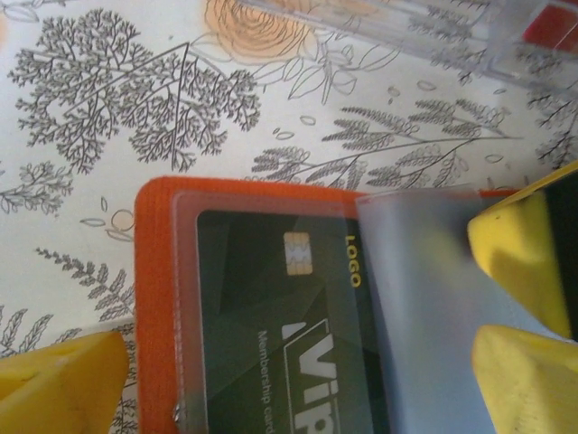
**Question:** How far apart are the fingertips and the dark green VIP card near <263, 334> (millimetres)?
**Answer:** 11

